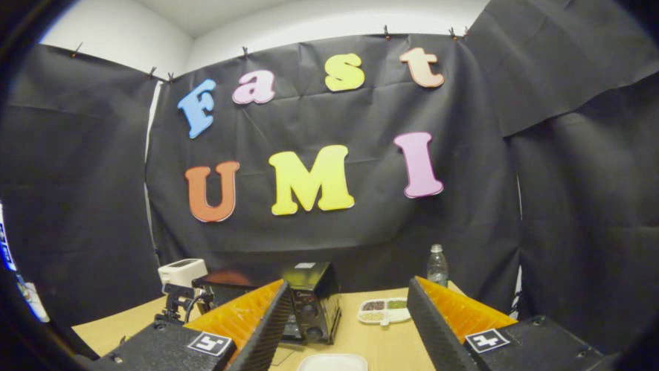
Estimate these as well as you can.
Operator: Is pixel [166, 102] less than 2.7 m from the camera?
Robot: Yes
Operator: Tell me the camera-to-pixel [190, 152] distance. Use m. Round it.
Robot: About 1.11 m from the camera.
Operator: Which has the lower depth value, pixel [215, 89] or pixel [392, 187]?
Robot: Pixel [392, 187], it seems.
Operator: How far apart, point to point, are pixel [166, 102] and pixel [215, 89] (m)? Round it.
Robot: That's roughly 0.41 m.
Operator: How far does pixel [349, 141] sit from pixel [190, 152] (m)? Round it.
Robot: Looks like 0.84 m.
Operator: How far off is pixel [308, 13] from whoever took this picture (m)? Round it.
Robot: Estimated at 1.25 m.
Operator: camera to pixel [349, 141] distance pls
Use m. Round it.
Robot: 1.01 m.
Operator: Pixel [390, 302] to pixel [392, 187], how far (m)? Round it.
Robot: The distance is about 0.51 m.
